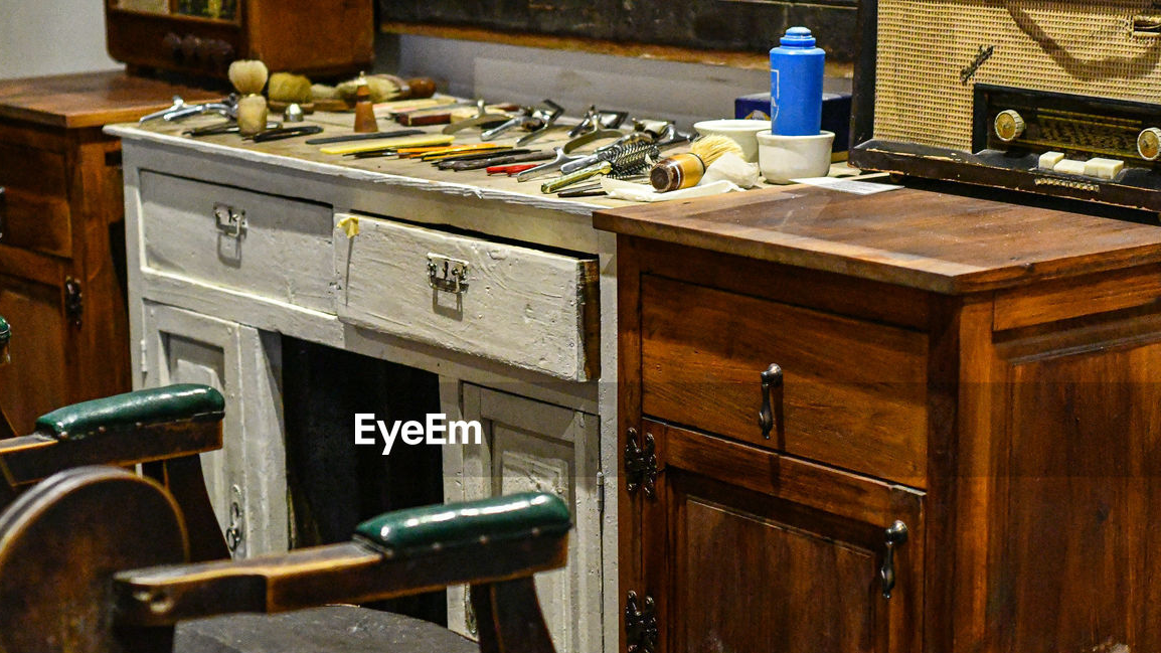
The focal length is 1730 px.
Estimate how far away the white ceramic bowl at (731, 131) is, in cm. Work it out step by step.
Edge pixels: (693, 125), (758, 149)
Physical span across the view: about 10.1 cm
Span in pixels = sqrt((758 - 693)^2 + (149 - 125)^2) = 69 px
Distance from the camera = focal length * physical span / span in pixels = 1730 * 10.1 / 69 = 253.2 cm
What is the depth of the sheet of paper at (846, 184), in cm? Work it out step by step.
Edge pixels: (791, 179), (901, 186)
Physical span across the view: about 14.8 cm
Span in pixels = sqrt((901 - 791)^2 + (186 - 179)^2) = 110 px
Distance from the camera = focal length * physical span / span in pixels = 1730 * 14.8 / 110 = 232.8 cm
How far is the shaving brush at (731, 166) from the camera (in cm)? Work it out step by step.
Edge pixels: (698, 182), (757, 181)
Physical span across the view: about 8.3 cm
Span in pixels = sqrt((757 - 698)^2 + (182 - 181)^2) = 59 px
Distance from the camera = focal length * physical span / span in pixels = 1730 * 8.3 / 59 = 243.4 cm
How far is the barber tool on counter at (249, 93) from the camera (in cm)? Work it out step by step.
Edge pixels: (248, 59), (248, 136)
Physical span across the view: about 14.5 cm
Span in pixels = 136 - 59 = 77 px
Distance from the camera = focal length * physical span / span in pixels = 1730 * 14.5 / 77 = 325.8 cm
